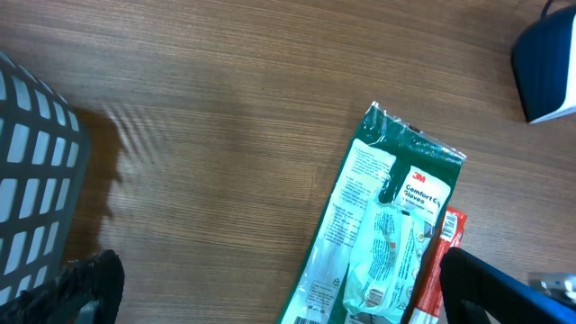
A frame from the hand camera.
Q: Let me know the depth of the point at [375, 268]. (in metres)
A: 0.283 m.
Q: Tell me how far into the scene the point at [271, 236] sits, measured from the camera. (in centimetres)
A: 31.3 cm.
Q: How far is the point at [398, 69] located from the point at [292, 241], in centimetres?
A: 23.8 cm.
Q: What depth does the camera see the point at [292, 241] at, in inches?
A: 12.4 in.
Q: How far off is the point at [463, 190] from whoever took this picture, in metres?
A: 0.351 m.
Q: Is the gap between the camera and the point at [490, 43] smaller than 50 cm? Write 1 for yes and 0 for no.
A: 1
